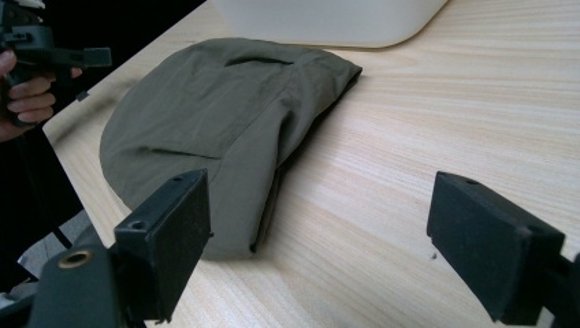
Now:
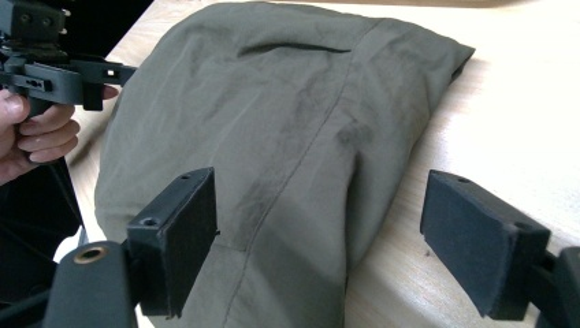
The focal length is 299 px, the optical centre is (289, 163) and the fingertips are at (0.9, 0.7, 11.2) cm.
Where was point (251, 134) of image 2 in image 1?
[229, 104]
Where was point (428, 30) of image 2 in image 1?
[338, 56]
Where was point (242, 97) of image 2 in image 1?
[226, 85]
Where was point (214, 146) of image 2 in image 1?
[203, 112]
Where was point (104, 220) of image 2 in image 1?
[110, 163]
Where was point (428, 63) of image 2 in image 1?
[336, 72]
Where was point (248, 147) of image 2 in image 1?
[227, 109]
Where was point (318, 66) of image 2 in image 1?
[274, 70]
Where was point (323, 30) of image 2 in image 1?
[279, 51]
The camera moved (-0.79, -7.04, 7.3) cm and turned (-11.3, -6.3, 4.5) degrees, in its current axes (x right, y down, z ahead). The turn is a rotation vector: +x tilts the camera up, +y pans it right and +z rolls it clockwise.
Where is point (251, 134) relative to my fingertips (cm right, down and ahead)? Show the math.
In image 1: (229, 104)
Lens distortion: small
Without the rotation = (229, 104) rotated by (11.3, 6.3, -4.5) degrees = (253, 45)
Disparity in y = 45 - 134 = -89 px
Pixels from centre = 45 - 163 = -118 px
Depth = (focal length × move down - pixels from centre × move ahead) / disparity = (299 × (-7.04) - (-118) × 7.3) / (-89) = (-2104.96 - (-861.4)) / (-89) = -1243.56 / (-89) = 14.0 cm
Right of the camera = (x - centre x) × depth / focal length = (251 - 289) × 14.0 / 299 = -1.8 cm
Down from the camera = (y - centre y) × depth / focal length = (134 - 163) × 14.0 / 299 = -1.4 cm
From the fingertips = (right, down, depth) - fingertips = (-1.8, -1.4, 14.0) - (0.9, 0.7, 11.2) = (-2.7, -2.1, 2.8) cm
Would the fingertips close on that exact spot? no
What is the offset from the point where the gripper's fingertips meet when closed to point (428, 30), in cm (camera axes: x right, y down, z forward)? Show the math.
In image 1: (338, 56)
Lens distortion: small
Without the rotation = (338, 56) rotated by (11.3, 6.3, -4.5) degrees = (367, -26)
Disparity in x = 367 - 428 = -61 px
Pixels from centre = 367 - 289 = 78 px
Depth = (focal length × move right - pixels from centre × move ahead) / disparity = (299 × (-0.79) - 78 × 7.3) / (-61) = (-236.21 - 569.4) / (-61) = -805.61 / (-61) = 13.2 cm
Right of the camera = (x - centre x) × depth / focal length = (428 - 289) × 13.2 / 299 = 6.1 cm
Down from the camera = (y - centre y) × depth / focal length = (30 - 163) × 13.2 / 299 = -5.9 cm
From the fingertips = (right, down, depth) - fingertips = (6.1, -5.9, 13.2) - (0.9, 0.7, 11.2) = (5.2, -6.6, 2.0) cm
Would the fingertips close on that exact spot? no
